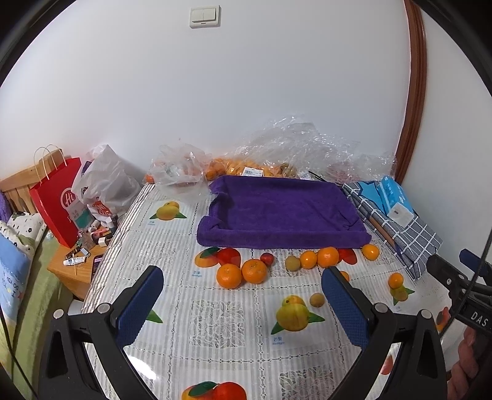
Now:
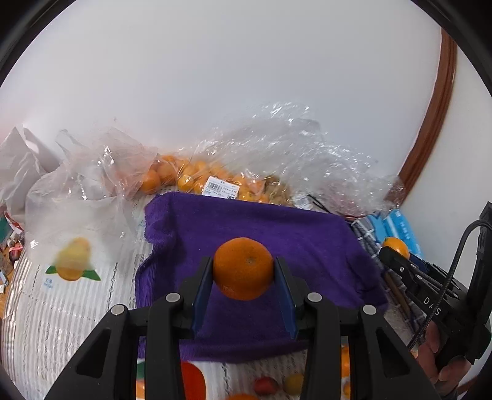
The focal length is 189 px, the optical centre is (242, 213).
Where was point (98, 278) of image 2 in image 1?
[185, 217]
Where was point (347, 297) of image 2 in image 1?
[334, 227]
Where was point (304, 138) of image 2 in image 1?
[303, 135]
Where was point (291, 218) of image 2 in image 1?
[296, 185]
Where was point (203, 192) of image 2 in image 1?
[242, 175]
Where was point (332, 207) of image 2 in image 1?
[330, 179]
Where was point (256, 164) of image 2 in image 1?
[273, 157]
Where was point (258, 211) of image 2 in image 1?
[274, 182]
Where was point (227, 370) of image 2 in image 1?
[253, 252]
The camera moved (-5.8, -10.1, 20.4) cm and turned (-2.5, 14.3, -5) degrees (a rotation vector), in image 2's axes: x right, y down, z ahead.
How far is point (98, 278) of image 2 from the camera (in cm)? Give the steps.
In image 1: (185, 217)
Lens distortion: too large to triangulate
Estimated depth ≈ 16.5 cm
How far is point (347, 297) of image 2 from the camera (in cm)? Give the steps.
In image 1: (334, 227)
Lens distortion: too large to triangulate
Estimated depth ≈ 23.8 cm
